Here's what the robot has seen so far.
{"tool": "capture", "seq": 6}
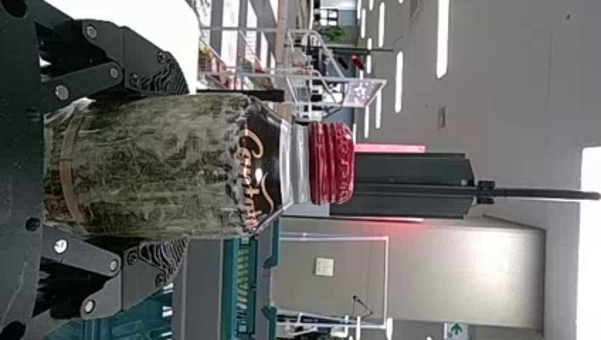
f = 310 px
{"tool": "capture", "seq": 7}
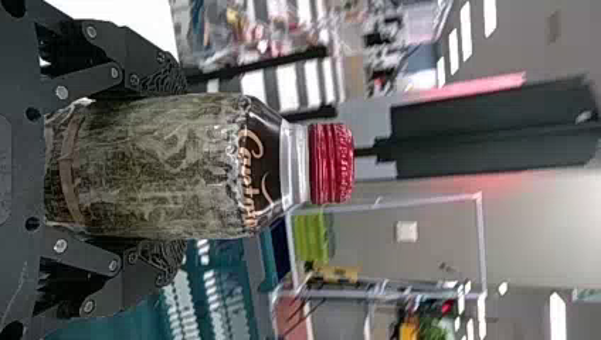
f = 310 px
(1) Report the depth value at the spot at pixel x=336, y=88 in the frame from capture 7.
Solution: 5.7 m
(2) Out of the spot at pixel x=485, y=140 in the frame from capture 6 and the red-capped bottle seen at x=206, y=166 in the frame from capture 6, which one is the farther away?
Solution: the spot at pixel x=485, y=140 in the frame from capture 6
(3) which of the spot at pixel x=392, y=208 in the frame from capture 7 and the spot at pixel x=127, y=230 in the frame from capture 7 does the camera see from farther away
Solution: the spot at pixel x=392, y=208 in the frame from capture 7
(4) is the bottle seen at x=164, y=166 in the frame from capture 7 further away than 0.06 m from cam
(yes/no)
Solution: yes
